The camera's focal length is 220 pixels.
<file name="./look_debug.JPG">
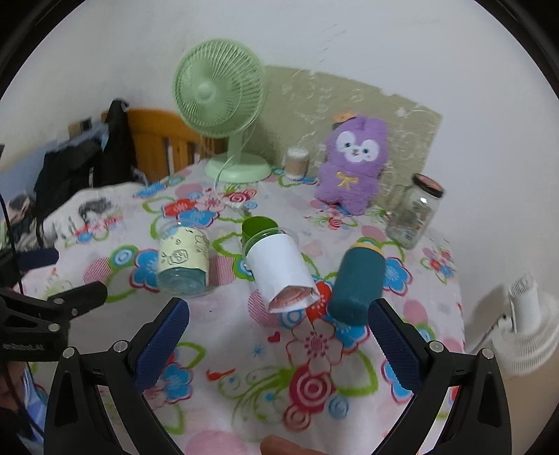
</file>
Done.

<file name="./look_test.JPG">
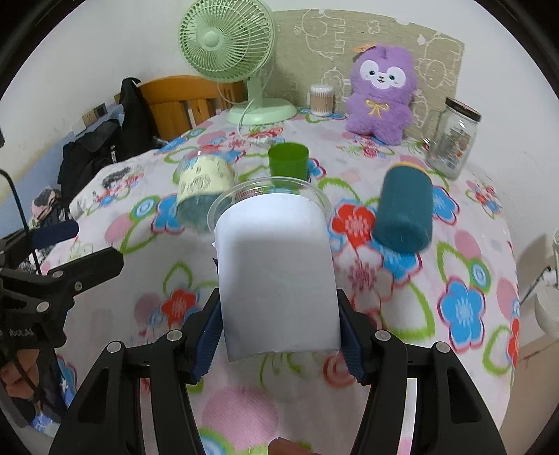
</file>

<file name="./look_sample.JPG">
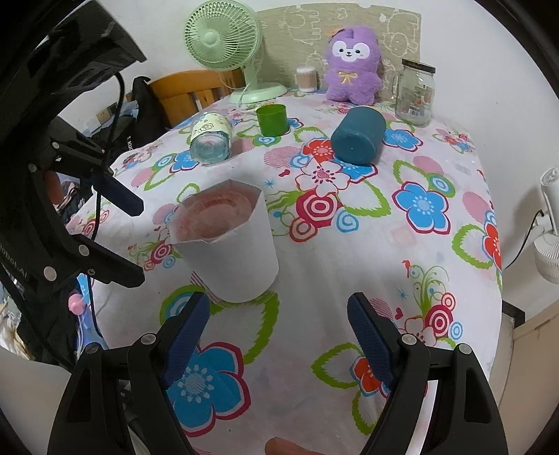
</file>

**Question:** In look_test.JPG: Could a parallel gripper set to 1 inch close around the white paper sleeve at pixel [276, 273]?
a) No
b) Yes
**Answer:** a

